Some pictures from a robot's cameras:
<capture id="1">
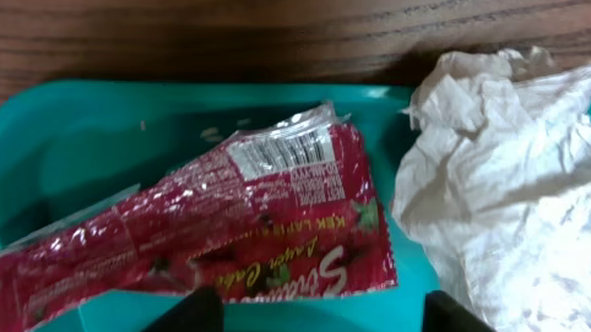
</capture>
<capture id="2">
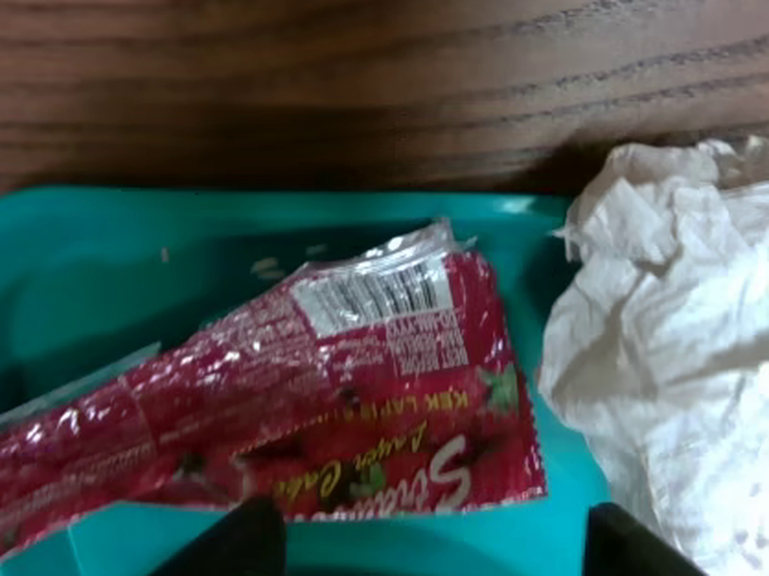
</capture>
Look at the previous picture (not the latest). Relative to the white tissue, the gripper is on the left.
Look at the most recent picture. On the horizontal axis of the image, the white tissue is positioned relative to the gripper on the right.
